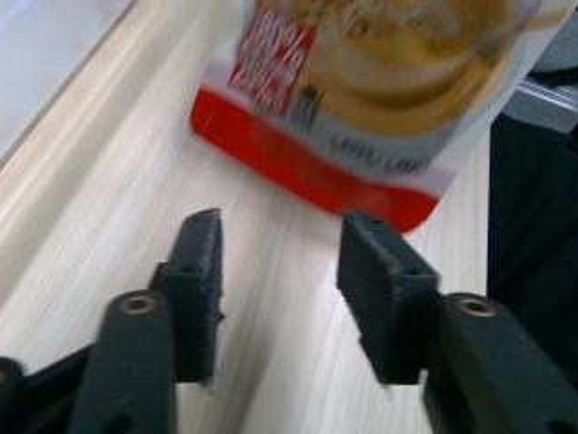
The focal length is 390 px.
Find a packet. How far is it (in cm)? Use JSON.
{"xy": [353, 85], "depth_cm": 13.0}
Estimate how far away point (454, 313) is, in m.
0.066
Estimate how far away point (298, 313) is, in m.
0.142
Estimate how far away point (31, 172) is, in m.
0.153
